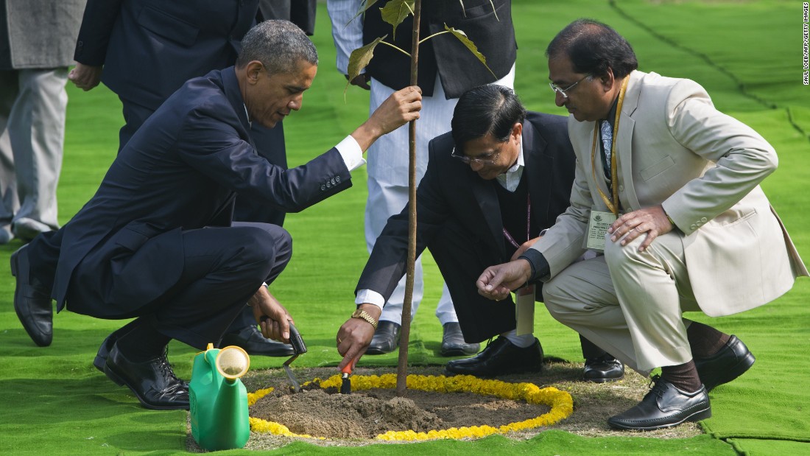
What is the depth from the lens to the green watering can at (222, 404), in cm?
560.9
